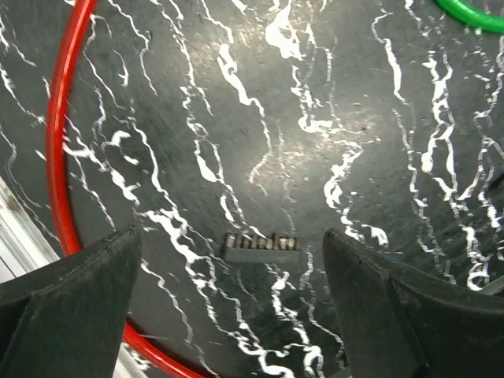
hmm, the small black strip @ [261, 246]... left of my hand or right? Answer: Right.
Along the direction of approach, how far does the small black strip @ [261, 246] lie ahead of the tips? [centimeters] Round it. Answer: 9 cm.
